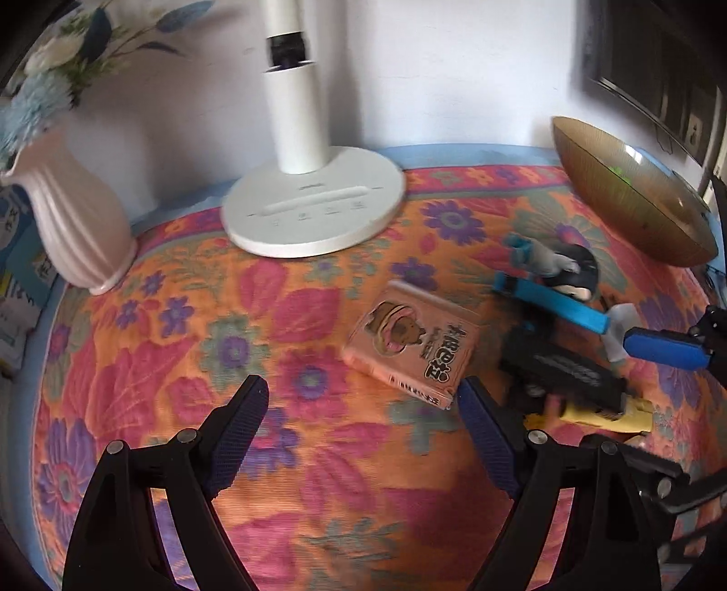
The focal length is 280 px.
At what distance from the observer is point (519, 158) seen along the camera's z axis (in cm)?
26.6

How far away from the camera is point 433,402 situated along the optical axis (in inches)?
4.39

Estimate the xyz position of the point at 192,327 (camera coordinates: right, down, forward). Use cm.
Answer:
(-10.5, 1.5, 15.3)

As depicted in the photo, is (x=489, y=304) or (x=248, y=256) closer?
(x=489, y=304)

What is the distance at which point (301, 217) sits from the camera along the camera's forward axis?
0.618 feet

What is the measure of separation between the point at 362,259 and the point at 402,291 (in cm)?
4.9

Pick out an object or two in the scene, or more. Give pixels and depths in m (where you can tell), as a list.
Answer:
- gold bowl (631, 200)
- bear (541, 259): 0.130 m
- black bar (566, 374): 0.101 m
- blue bar (551, 302): 0.130 m
- pink vase (75, 218)

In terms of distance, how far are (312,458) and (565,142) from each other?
320 mm

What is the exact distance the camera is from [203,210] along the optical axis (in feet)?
0.75

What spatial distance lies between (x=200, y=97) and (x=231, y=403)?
0.30m

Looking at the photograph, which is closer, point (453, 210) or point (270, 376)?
point (270, 376)

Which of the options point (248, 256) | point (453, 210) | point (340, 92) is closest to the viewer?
point (248, 256)

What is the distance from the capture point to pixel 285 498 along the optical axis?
0.10 metres

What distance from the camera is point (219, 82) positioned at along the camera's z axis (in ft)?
0.63

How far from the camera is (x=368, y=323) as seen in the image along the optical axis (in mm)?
130

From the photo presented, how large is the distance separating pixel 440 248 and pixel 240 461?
168 millimetres

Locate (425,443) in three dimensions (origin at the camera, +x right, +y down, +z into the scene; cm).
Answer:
(2.9, 6.2, 11.1)

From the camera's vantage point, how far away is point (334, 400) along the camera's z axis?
0.13 m
